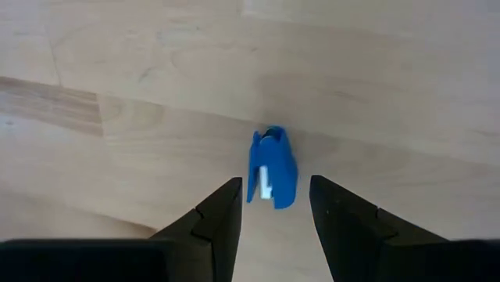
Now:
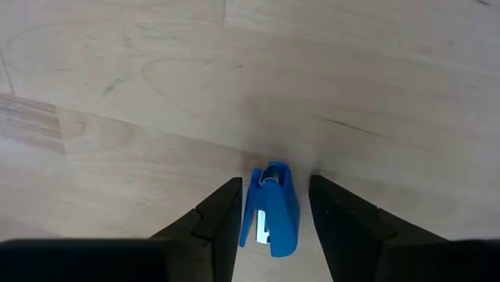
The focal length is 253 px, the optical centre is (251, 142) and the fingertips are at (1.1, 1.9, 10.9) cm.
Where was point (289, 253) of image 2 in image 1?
[289, 204]
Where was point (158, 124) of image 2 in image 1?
[184, 104]
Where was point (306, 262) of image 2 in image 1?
[303, 214]
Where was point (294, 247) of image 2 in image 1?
[293, 199]
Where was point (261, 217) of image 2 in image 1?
[263, 174]
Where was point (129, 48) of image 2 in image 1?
[160, 39]
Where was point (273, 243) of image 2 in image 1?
[275, 196]
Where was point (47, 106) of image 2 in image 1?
[88, 94]
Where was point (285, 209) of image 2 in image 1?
[284, 164]
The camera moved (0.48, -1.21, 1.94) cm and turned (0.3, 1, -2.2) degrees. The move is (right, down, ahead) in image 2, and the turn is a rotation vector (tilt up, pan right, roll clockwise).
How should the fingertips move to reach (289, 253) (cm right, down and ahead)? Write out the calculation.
In image 1: (289, 204)
Lens distortion: small
Corrected for the turn = (289, 204) rotated by (-0.3, -1, 2.2) degrees = (282, 207)
Disparity in y = 207 − 253 = -46 px
Pixels from centre = 207 − 142 = 65 px
Depth = (focal length × move down − pixels from centre × move ahead) / disparity = (253 × (-1.21) − 65 × 1.94) / (-46) = (-306.13 − 126.1) / (-46) = -432.23 / (-46) = 9.4 cm
Right of the camera = (x − centre x) × depth / focal length = (289 − 251) × 9.4 / 253 = 1.4 cm
Down from the camera = (y − centre y) × depth / focal length = (253 − 142) × 9.4 / 253 = 4.1 cm
Offset = (right, down, depth) − fingertips = (1.4, 4.1, 9.4) − (1.1, 1.9, 10.9) = (0.3, 2.2, -1.5) cm
Between the fingers? maybe
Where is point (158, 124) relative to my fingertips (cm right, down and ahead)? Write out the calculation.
In image 1: (184, 104)
Lens distortion: small
Corrected for the turn = (184, 104) rotated by (-0.3, -1, 2.2) degrees = (181, 103)
Disparity in x = 181 − 158 = 23 px
Pixels from centre = 181 − 251 = -70 px
Depth = (focal length × move right − pixels from centre × move ahead) / disparity = (253 × 0.48 − (-70) × 1.94) / 23 = (121.44 − (-135.8)) / 23 = 257.24 / 23 = 11.2 cm
Right of the camera = (x − centre x) × depth / focal length = (158 − 251) × 11.2 / 253 = -4.1 cm
Down from the camera = (y − centre y) × depth / focal length = (124 − 142) × 11.2 / 253 = -0.8 cm
Offset = (right, down, depth) − fingertips = (-4.1, -0.8, 11.2) − (1.1, 1.9, 10.9) = (-5.2, -2.7, 0.3) cm
Between the fingers? no
